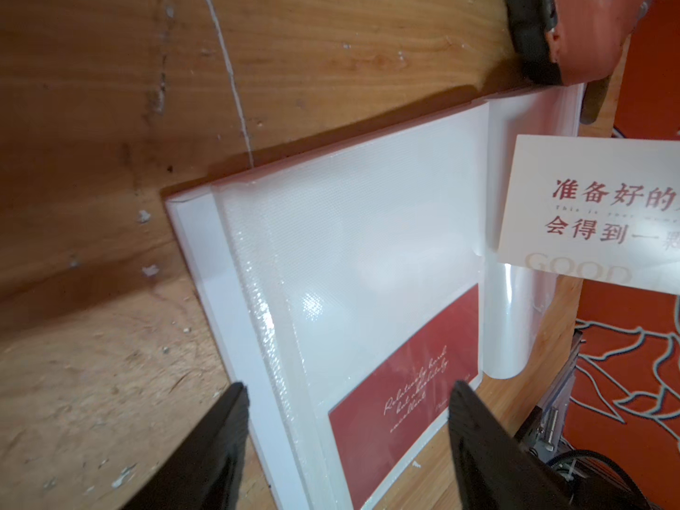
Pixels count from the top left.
If a tag for the gripper must sit beside it facing away from the white card seen at [610, 204], should it go on the gripper's left or right side? Return JSON. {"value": "left"}
After the red card seen at [388, 411] and the white card seen at [610, 204] trade places, the white card seen at [610, 204] ends up on which side of where it started in the image, left or right? Return JSON. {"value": "left"}
